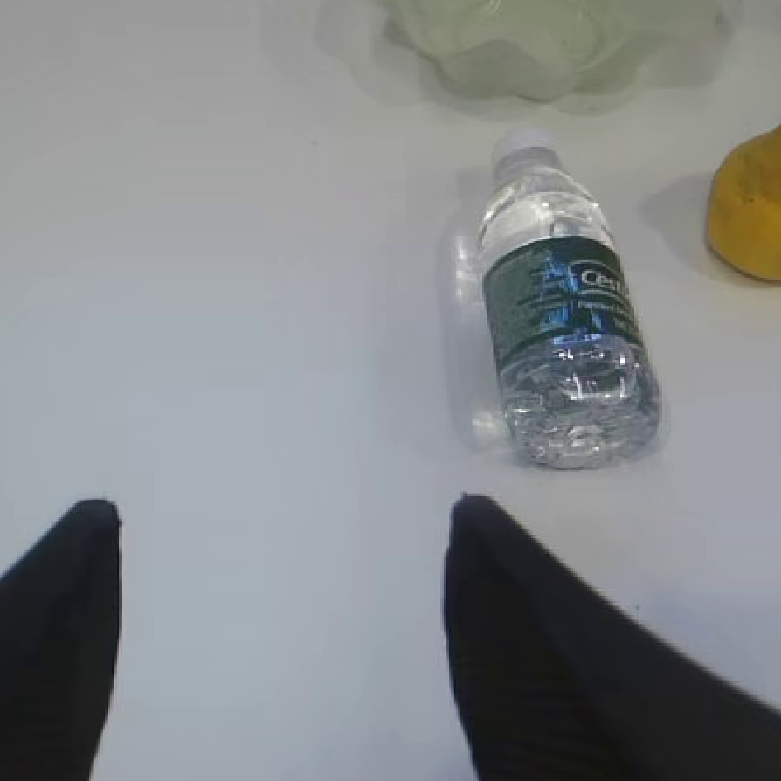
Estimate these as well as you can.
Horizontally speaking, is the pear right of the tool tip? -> Yes
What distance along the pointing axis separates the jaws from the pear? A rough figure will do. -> ~28 cm
